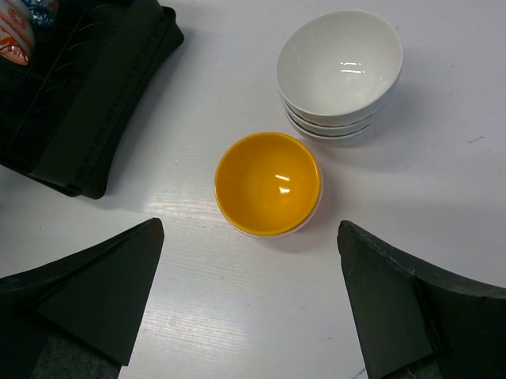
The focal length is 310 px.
- how far to the top white bowl at (337,69) from the fingertips
- 9.8 inches
- how far to the smooth yellow bowl at (267,179) from the fingertips
- 8.5 inches
- how far to the ribbed black dish rack at (99,67) from the fingertips
- 12.8 inches
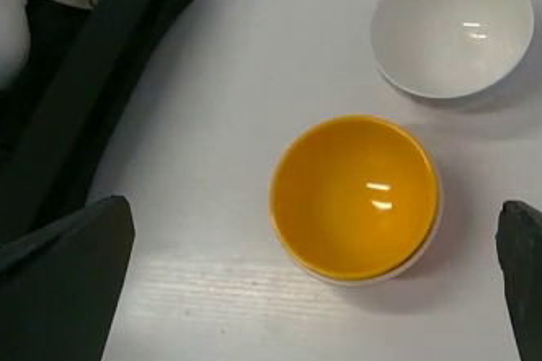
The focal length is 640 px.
- how far to the top white bowl at (453,26) from the fingertips
- 15.8 inches
- how far to the smooth yellow bowl at (355,193) from the fingertips
- 12.4 inches
